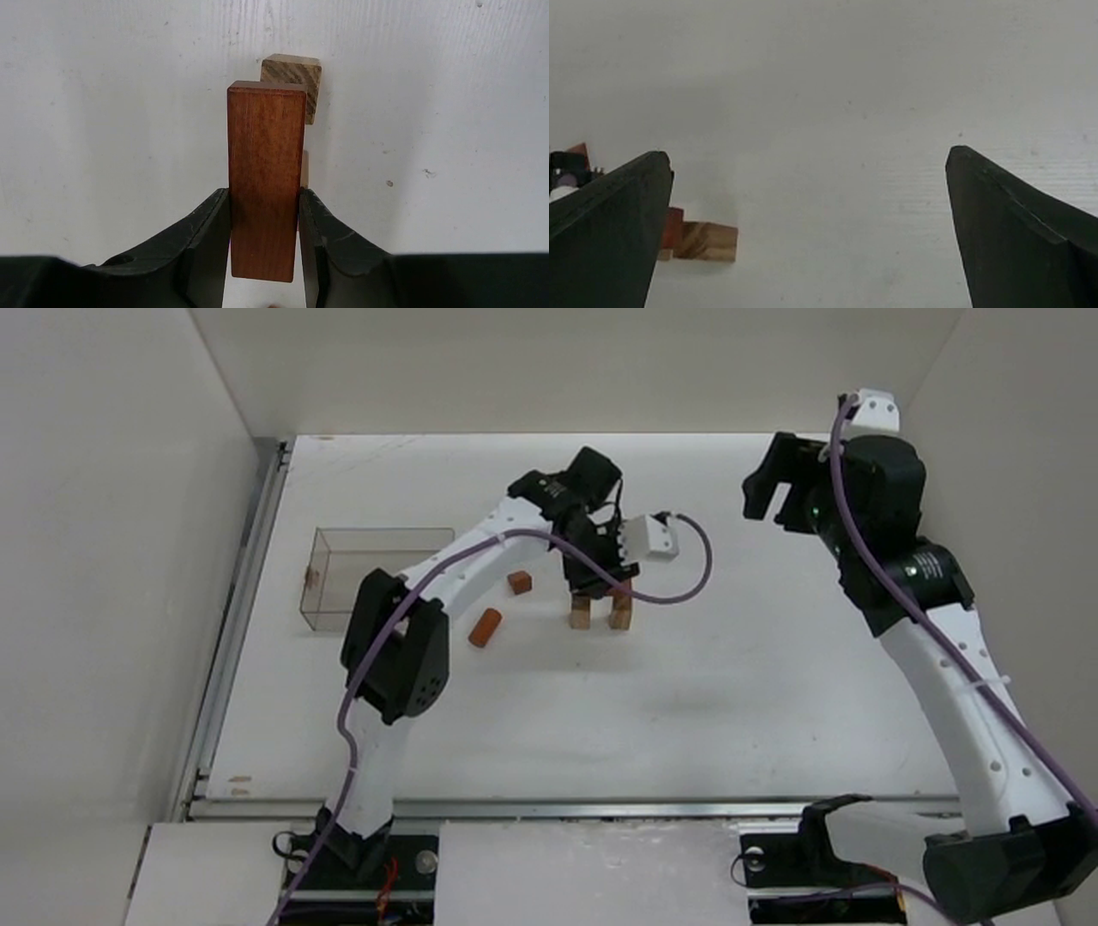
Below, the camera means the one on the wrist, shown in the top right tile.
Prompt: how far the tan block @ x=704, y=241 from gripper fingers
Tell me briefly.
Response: Distance is 298 mm.

